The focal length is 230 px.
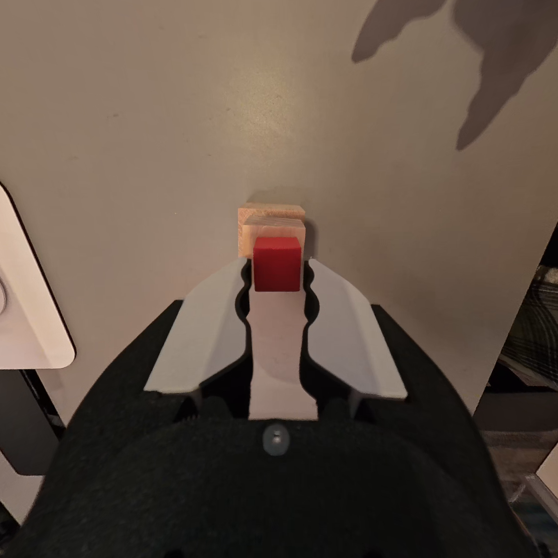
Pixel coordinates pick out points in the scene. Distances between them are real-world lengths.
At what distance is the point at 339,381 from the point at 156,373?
52 mm

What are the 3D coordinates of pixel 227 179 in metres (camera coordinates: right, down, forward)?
(-0.047, -0.090, 0.212)

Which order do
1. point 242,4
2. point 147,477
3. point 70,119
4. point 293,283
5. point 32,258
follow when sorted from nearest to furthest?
point 147,477, point 293,283, point 242,4, point 70,119, point 32,258

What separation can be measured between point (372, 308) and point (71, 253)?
28.9 centimetres

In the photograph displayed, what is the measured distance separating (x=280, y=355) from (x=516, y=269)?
0.897ft

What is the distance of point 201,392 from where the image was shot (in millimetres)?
63

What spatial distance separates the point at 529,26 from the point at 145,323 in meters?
0.425

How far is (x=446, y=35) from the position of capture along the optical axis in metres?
0.175

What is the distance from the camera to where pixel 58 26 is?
0.562ft

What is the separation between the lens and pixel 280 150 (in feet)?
0.668

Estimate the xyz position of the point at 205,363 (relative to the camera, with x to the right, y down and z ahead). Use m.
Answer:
(-0.022, 0.025, 0.069)

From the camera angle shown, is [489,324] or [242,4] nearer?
[242,4]

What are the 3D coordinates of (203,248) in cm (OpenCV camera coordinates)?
(-7.6, -3.0, 23.7)

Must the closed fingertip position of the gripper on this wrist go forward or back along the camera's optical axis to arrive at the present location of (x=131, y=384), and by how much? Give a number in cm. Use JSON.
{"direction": "back", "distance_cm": 8.1}

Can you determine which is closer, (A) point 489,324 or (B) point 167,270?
(B) point 167,270

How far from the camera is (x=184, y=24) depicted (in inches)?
6.76

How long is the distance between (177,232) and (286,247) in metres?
0.152

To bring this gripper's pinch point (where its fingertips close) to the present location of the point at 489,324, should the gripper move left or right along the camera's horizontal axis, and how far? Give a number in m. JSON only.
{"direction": "right", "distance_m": 0.247}

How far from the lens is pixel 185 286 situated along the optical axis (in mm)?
252

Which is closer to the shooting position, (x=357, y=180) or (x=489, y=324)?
(x=357, y=180)

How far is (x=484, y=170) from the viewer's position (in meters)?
0.211

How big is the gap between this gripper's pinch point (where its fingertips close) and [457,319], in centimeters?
24.9

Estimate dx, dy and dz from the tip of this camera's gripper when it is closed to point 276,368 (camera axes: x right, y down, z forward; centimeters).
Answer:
(-0.3, 12.3, 15.3)

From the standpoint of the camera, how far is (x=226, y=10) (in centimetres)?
16.9

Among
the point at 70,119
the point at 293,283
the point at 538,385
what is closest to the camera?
the point at 293,283

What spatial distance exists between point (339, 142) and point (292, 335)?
0.203m

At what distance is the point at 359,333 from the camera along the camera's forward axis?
80mm
